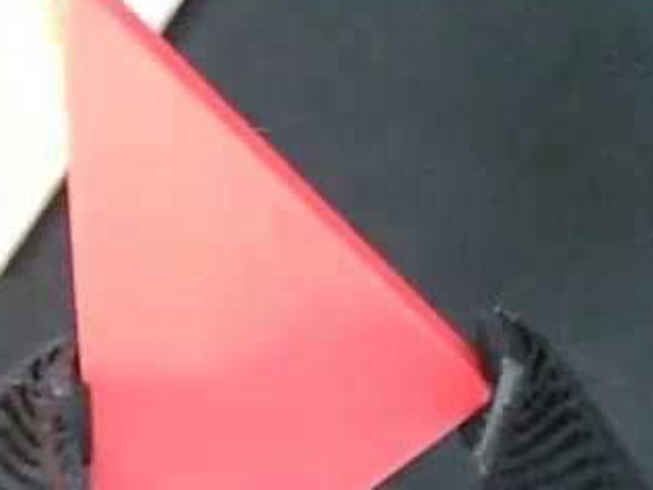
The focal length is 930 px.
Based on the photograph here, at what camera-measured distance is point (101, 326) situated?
0.386 feet

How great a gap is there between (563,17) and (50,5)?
0.116 meters

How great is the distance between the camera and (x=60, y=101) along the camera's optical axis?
20.9 cm

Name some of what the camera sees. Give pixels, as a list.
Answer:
- triangle (221, 427)

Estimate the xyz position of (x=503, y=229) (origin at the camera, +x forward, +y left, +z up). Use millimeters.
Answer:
(234, -44, 4)

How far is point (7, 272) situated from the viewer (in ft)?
0.738

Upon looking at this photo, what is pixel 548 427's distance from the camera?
109 millimetres

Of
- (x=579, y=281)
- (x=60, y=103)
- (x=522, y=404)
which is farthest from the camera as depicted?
(x=579, y=281)

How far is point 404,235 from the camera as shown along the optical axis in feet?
0.759

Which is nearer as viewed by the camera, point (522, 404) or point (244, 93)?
point (522, 404)

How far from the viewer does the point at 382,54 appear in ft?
0.710

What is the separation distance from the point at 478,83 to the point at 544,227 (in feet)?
0.133

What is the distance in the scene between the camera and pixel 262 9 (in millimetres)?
210

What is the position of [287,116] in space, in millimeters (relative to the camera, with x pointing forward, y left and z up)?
(219, 9, 30)

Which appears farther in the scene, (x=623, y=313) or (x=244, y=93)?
(x=623, y=313)

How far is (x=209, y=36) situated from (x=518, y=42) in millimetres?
72

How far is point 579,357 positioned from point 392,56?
9.4 cm

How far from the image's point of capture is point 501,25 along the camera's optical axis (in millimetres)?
217
